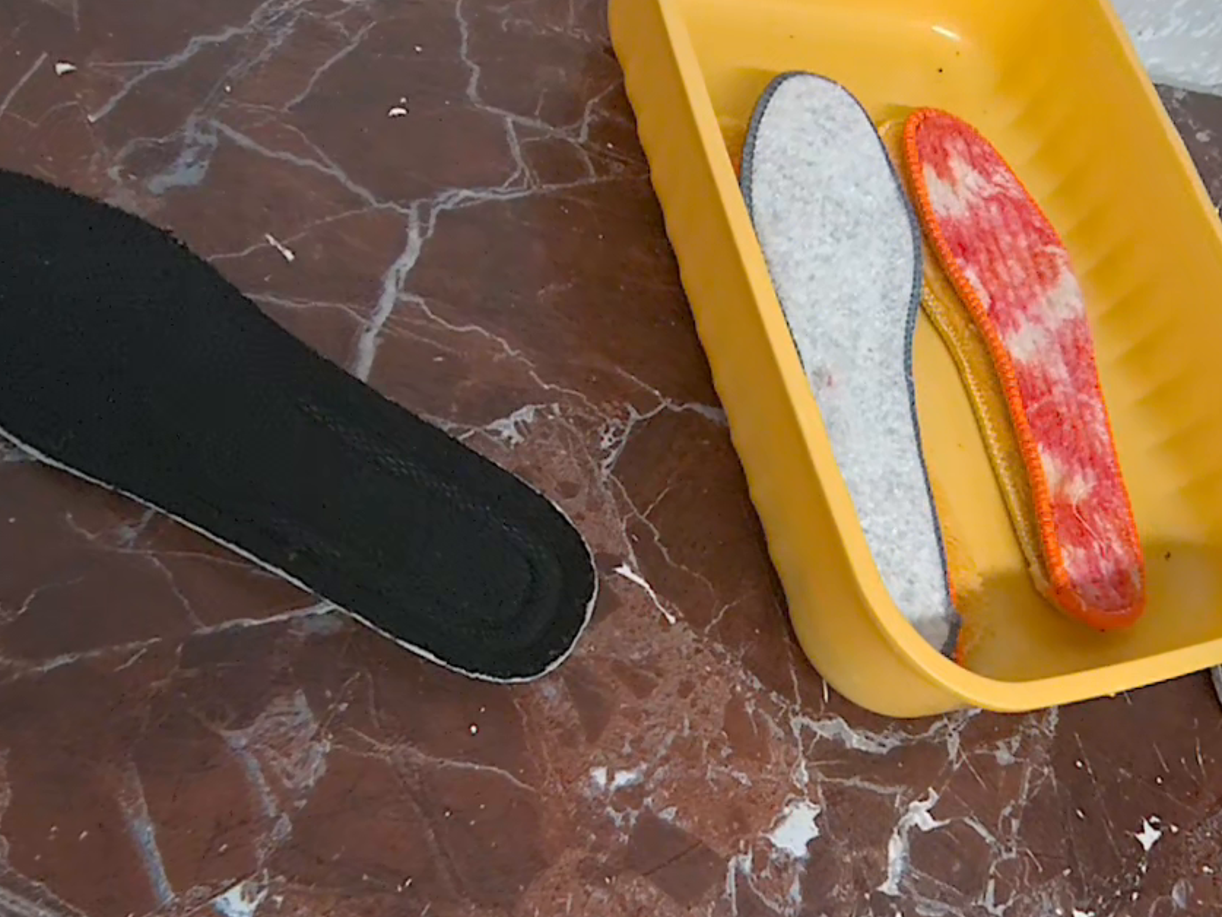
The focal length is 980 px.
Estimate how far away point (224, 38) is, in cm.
36.4
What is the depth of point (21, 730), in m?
0.260
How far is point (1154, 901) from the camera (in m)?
0.377
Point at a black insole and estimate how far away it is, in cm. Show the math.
Pixel: (219, 413)
Edges: (170, 518), (286, 330)
Span in pixels = √((286 − 170)² + (518 − 330)²) = 221 px
Physical span ≈ 6.9 cm
Depth = focal length × physical span / span in pixels = 980 × 6.9 / 221 = 30.6 cm
